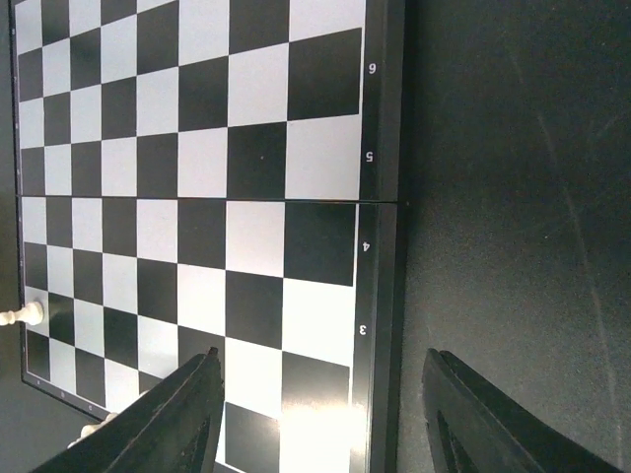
[request] What's the camera depth reading for pixel 212,123 (m)? Answer in a sentence.
[reply] From the lens, pixel 212,123 is about 0.176 m away.
[request] Next: depth of pixel 321,376 minus depth of pixel 565,363. Measure in m. Answer in a sentence.
[reply] Relative to pixel 565,363, pixel 321,376 is further back by 0.029 m.
[request] Looking at this photo, what's the depth of pixel 318,125 (m)? Answer in a sentence.
[reply] From the viewpoint of this photo, pixel 318,125 is 0.150 m away.
[request] What's the depth of pixel 43,353 in this frame (m)? Answer in a sentence.
[reply] Pixel 43,353 is at a depth of 0.263 m.
[request] Find the depth of pixel 454,211. Measure in m. Answer in a sentence.
[reply] The camera is separated from pixel 454,211 by 0.142 m.
[request] Estimate, in the real 3D scene, the distance from pixel 413,368 to pixel 321,376. Measure in m. Answer in a sentence.
[reply] Taking depth into account, pixel 413,368 and pixel 321,376 are 0.037 m apart.
[request] Is pixel 413,368 less than 0.27 m from the camera? Answer yes or no.
[reply] yes
